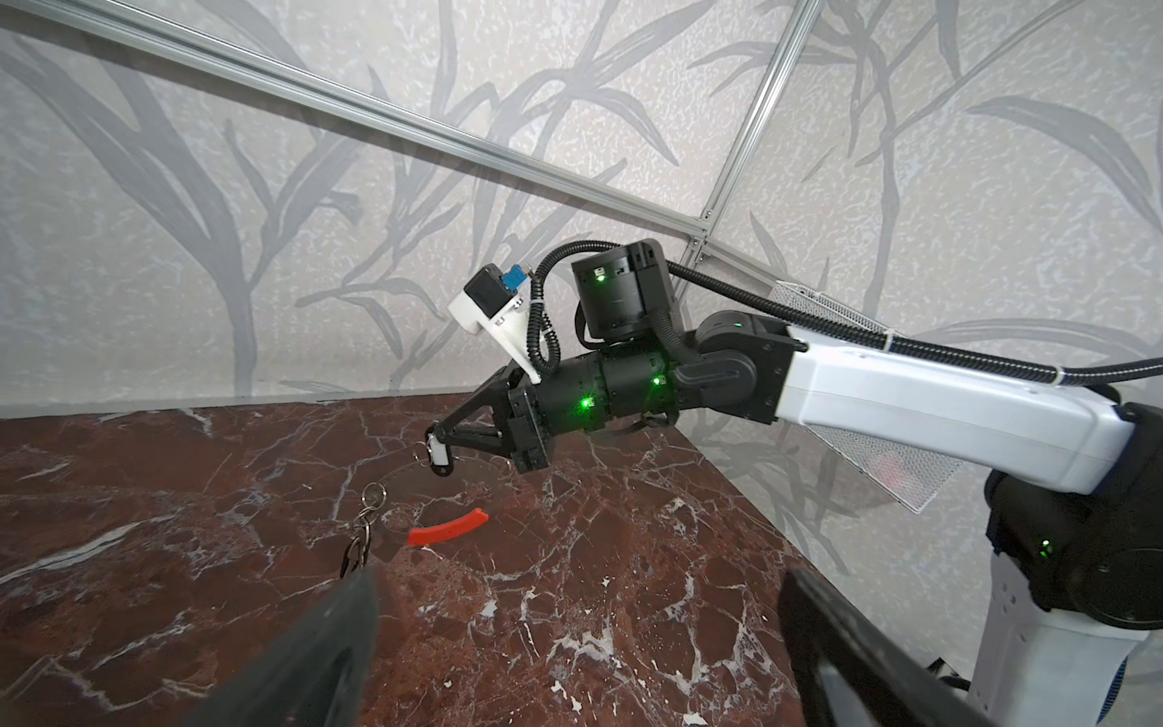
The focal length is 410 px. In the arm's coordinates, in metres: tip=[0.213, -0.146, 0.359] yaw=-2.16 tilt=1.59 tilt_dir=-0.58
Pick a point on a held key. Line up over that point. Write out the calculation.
Held key: pixel (438, 455)
Where the gripper would land: below the picture
Error right in the picture ~ -0.064 m
Error up in the picture ~ 0.236 m
Picture right, in the arm's axes = (cos(yaw), sin(yaw)) = (cos(-2.16), sin(-2.16)) = (-0.556, -0.831)
Picture up, in the arm's axes = (-sin(yaw), cos(yaw)) = (0.831, -0.556)
Move = error right * picture right + error up * picture up = -0.064 * (-0.556, -0.831) + 0.236 * (0.831, -0.556) = (0.232, -0.078) m
Goal = tip + move = (0.213, -0.146) + (0.232, -0.078) = (0.445, -0.224) m
Length of the move = sqrt(0.232**2 + (-0.078)**2) = 0.245 m
Lined up already (within 0.02 m)? 0.245 >= 0.02, so no
